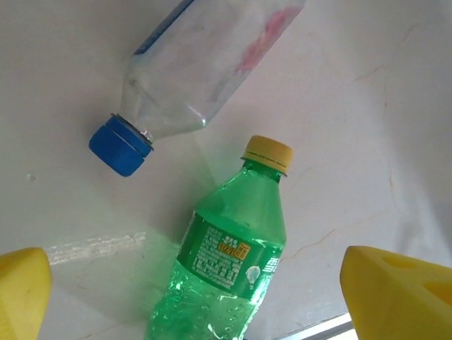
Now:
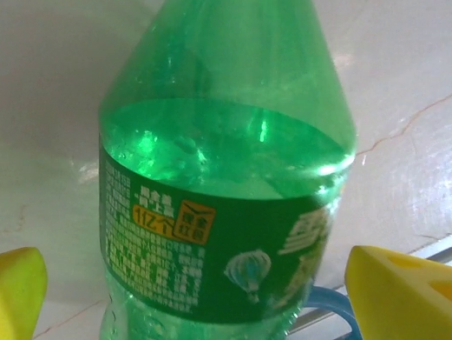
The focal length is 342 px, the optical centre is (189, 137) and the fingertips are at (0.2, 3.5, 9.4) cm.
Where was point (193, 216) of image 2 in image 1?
[242, 249]
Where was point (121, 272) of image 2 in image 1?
[202, 271]
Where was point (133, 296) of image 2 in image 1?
[205, 283]
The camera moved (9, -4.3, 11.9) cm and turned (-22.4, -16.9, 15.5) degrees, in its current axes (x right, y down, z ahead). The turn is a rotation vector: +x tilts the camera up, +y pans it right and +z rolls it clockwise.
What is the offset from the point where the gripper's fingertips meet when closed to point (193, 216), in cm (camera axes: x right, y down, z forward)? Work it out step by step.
In image 1: (242, 249)
Lens distortion: small
With the camera's turn undone = (242, 249) rotated by (22.4, 16.9, -15.5) degrees = (361, 83)
Disparity in x = 361 − 193 = 168 px
Pixels from centre = 361 − 189 = 172 px
Depth = (focal length × move right − pixels from centre × move ahead) ÷ disparity = (342 × 9 − 172 × 11.9) ÷ 168 = (3078 − 2046.8) ÷ 168 = 1031.2 ÷ 168 = 6.1 cm
Right of the camera = (x − centre x) × depth ÷ focal length = (193 − 189) × 6.1 ÷ 342 = 0.1 cm
Down from the camera = (y − centre y) × depth ÷ focal length = (216 − 137) × 6.1 ÷ 342 = 1.4 cm
Offset = (right, down, depth) − fingertips = (0.1, 1.4, 6.1) − (0.2, 3.5, 9.4) = (-0.1, -2.1, -3.3) cm
Would closing now pinch that exact spot? no
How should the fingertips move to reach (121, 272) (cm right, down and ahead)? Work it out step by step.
In image 1: (202, 271)
Lens distortion: small
With the camera's turn undone = (202, 271) rotated by (22.4, 16.9, -15.5) degrees = (321, 114)
Disparity in x = 321 − 121 = 200 px
Pixels from centre = 321 − 189 = 132 px
Depth = (focal length × move right − pixels from centre × move ahead) ÷ disparity = (342 × 9 − 132 × 11.9) ÷ 200 = (3078 − 1570.8) ÷ 200 = 1507.2 ÷ 200 = 7.5 cm
Right of the camera = (x − centre x) × depth ÷ focal length = (121 − 189) × 7.5 ÷ 342 = -1.5 cm
Down from the camera = (y − centre y) × depth ÷ focal length = (272 − 137) × 7.5 ÷ 342 = 3.0 cm
Offset = (right, down, depth) − fingertips = (-1.5, 3.0, 7.5) − (0.2, 3.5, 9.4) = (-1.7, -0.5, -1.9) cm
Would closing now pinch that exact spot? maybe
